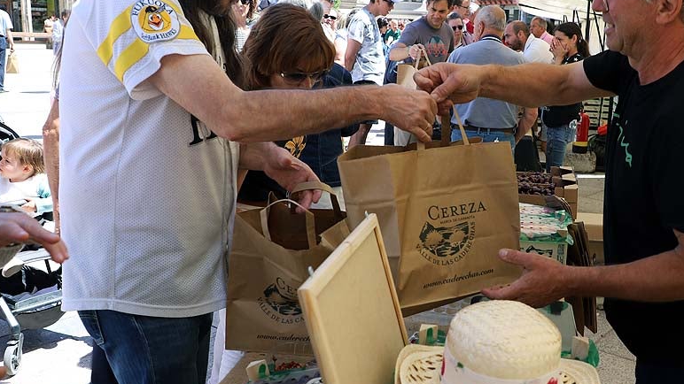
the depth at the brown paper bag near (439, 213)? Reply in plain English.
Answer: The brown paper bag near (439, 213) sits 5.7 feet from the camera.
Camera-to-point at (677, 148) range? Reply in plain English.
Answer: The distance from the camera to the point at (677, 148) comes out to 5.1 feet.
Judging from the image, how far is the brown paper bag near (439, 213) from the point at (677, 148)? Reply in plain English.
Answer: The distance separating the brown paper bag near (439, 213) and the point at (677, 148) is roughly 1.6 feet.
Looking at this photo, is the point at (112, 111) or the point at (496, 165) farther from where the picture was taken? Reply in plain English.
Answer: Depth comparison of the point at (112, 111) and the point at (496, 165): the farther is the point at (496, 165).
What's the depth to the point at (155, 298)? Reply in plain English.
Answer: The point at (155, 298) lies at roughly 5.4 feet from the camera.
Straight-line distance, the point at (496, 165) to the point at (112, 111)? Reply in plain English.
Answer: A string stretched from the point at (496, 165) to the point at (112, 111) would measure 2.5 feet.
